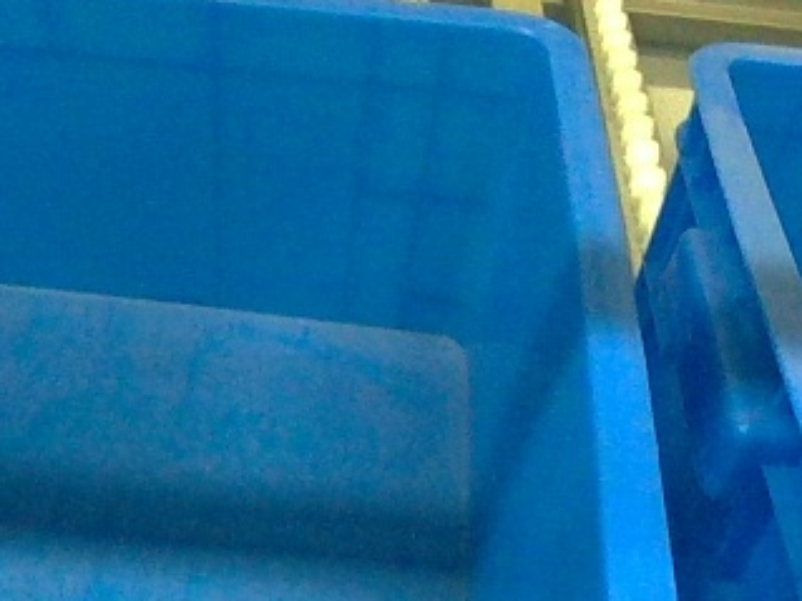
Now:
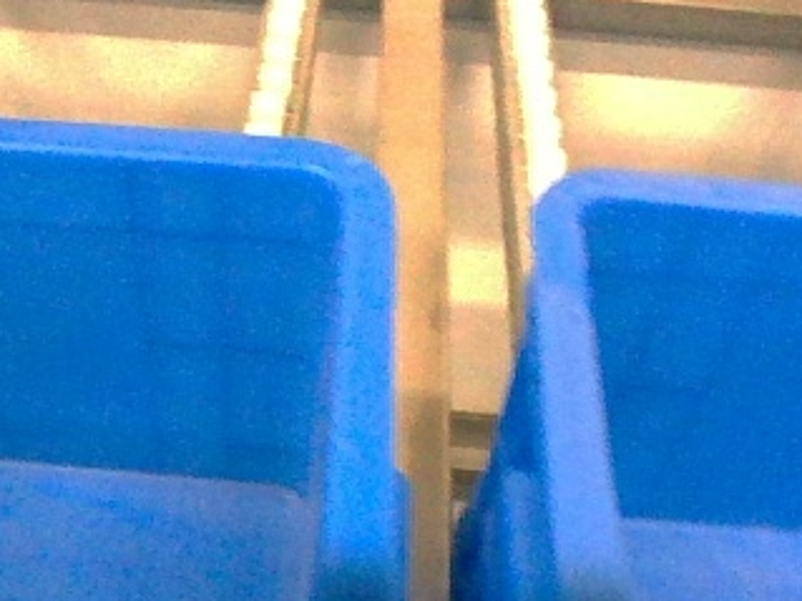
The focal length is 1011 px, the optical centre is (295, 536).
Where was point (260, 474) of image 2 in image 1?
[426, 323]
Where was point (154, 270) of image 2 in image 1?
[378, 119]
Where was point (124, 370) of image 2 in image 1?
[333, 217]
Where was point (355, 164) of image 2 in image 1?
[552, 28]
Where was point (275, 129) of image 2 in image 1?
hidden
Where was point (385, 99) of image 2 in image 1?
hidden
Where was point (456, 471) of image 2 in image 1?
hidden
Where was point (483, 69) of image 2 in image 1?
hidden
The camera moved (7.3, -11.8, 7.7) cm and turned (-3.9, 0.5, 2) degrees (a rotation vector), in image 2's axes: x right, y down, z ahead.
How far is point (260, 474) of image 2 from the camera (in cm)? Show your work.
Match in image 1: (426, 323)
Lens distortion: small
Corrected for the turn = (426, 323) rotated by (3.9, -0.5, -2) degrees = (410, 246)
Disparity in y = 246 - 474 = -228 px
Pixels from centre = 246 - 536 = -290 px
Depth = (focal length · move down - pixels from centre · move ahead) / disparity = (1011 · (-11.8) - (-290) · 7.7) / (-228) = (-11929.8 - (-2233)) / (-228) = -9696.8 / (-228) = 42.5 cm
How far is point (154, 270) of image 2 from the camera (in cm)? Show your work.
Match in image 1: (378, 119)
Lens distortion: small
Corrected for the turn = (378, 119) rotated by (3.9, -0.5, -2) degrees = (355, 34)
Disparity in y = 34 - 270 = -236 px
Pixels from centre = 34 - 536 = -502 px
Depth = (focal length · move down - pixels from centre · move ahead) / disparity = (1011 · (-11.8) - (-502) · 7.7) / (-236) = (-11929.8 - (-3865.4)) / (-236) = -8064.4 / (-236) = 34.2 cm
